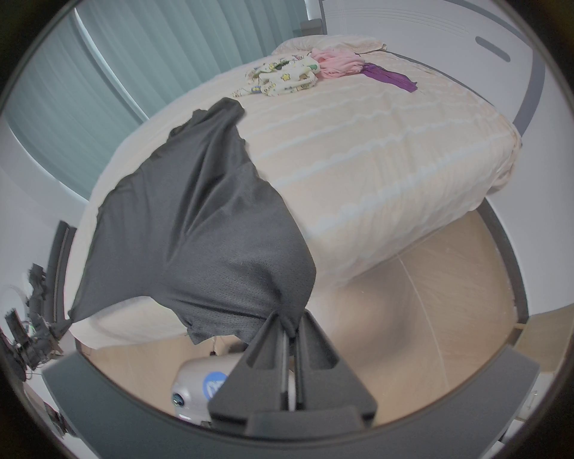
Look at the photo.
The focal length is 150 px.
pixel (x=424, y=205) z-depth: 17 cm
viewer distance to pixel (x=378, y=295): 48 cm
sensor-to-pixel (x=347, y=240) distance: 17 cm
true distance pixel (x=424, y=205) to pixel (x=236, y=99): 55 cm
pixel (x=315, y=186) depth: 19 cm
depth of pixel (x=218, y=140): 24 cm
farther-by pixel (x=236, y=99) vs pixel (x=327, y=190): 20 cm
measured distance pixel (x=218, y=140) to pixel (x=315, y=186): 20 cm
